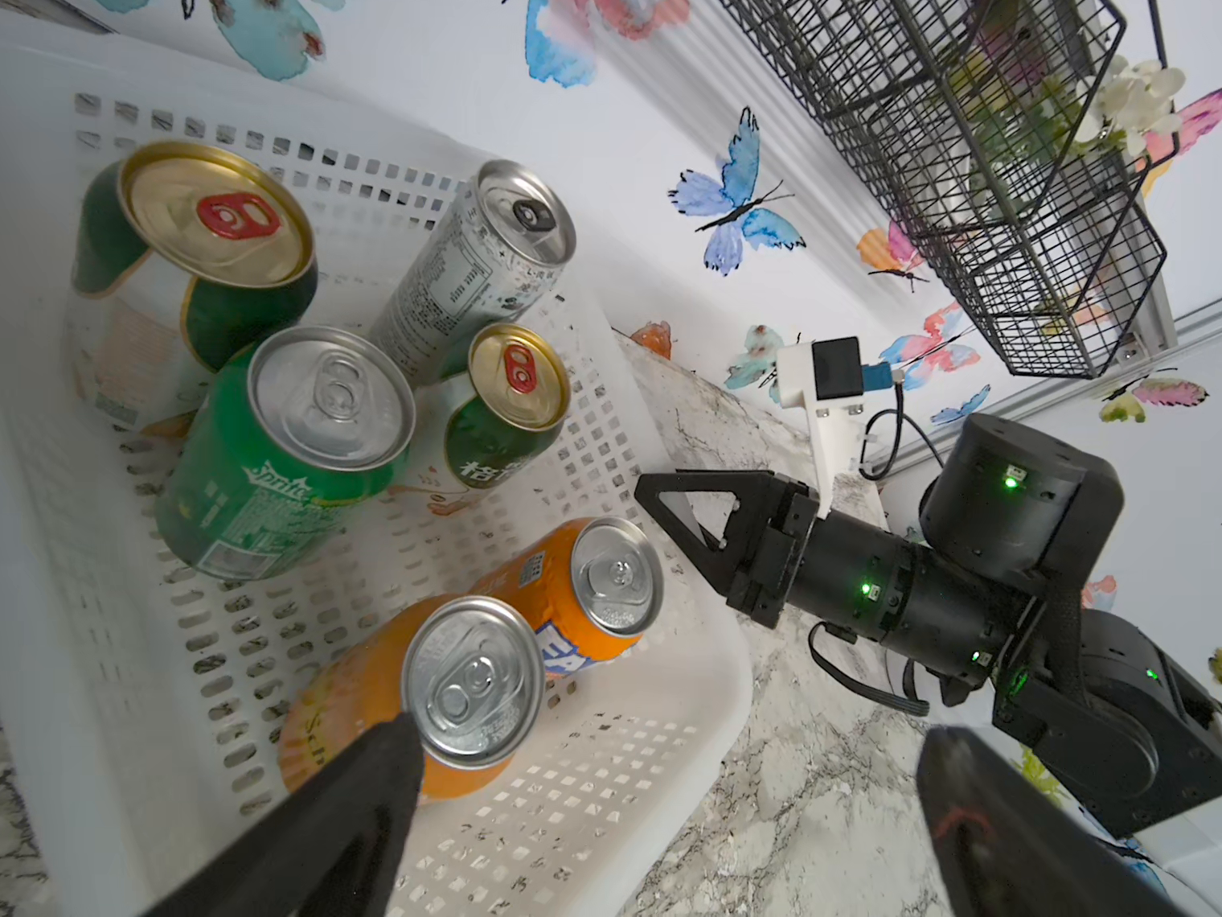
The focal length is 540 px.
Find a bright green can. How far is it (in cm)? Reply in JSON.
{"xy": [304, 422], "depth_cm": 18.3}
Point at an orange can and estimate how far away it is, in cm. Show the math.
Location: (583, 583)
Edges: (543, 538), (619, 654)
Span in the image = sqrt((619 - 543)**2 + (654 - 538)**2) = 139 px
Real span ~ 5.9 cm
Depth = focal length * real span / span in the image = 540 * 5.9 / 139 = 22.9 cm
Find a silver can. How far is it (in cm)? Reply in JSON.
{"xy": [497, 251], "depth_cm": 24.5}
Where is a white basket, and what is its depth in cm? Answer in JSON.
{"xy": [149, 664], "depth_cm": 21.3}
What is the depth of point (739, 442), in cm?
61.9
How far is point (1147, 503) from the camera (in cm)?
66.3
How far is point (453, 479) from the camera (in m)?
0.278
